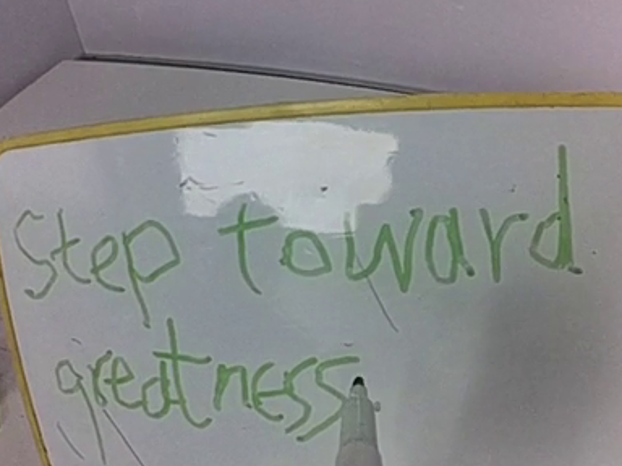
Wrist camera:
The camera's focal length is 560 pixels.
What's the camera-distance offset of pixel [86, 67] beyond pixel [39, 347]? Round it. About 53 cm.
What's the camera-distance offset of pixel [154, 381] beyond pixel [621, 355]? Round it. About 4 cm.
Estimate depth: pixel [326, 330]. Round it. It's roughly 21 cm from the lens.
What's the spatial distance between pixel [604, 254] and pixel [39, 347]? Round it. Straight line: 25 cm.
